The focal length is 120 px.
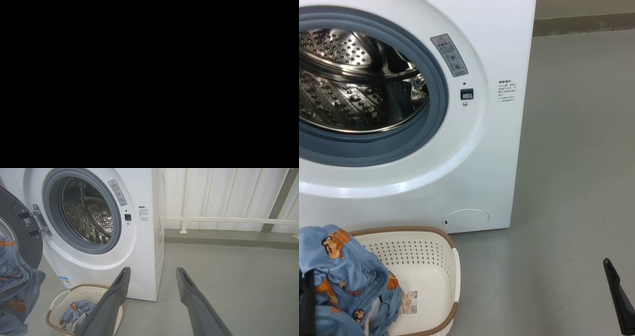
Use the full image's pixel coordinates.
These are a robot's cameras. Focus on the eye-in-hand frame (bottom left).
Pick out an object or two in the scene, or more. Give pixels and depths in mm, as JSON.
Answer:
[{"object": "white railing", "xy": [209, 219], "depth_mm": 1105}, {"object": "basket", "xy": [82, 285], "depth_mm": 573}, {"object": "low kerb", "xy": [222, 237], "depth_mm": 1058}]

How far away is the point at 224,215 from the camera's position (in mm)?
1075

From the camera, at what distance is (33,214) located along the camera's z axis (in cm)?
42.9

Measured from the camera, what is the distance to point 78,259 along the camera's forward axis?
553 millimetres

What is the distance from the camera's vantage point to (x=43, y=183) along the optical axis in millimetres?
383

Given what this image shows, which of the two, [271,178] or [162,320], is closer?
[162,320]

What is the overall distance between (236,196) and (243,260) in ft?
1.815

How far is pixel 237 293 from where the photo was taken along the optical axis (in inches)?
24.60

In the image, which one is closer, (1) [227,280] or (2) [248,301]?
(2) [248,301]

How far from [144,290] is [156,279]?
89mm

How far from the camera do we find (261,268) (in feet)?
2.531

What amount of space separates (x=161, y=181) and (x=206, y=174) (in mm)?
753

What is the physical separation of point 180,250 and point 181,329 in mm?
680

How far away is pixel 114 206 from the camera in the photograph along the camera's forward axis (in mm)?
381

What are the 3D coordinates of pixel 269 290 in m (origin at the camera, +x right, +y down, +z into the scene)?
(0.677, 0.221, 0.618)

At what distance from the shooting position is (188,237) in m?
1.108

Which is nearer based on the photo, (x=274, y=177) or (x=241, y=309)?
(x=241, y=309)

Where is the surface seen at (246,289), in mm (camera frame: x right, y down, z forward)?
(550, 217, 637)
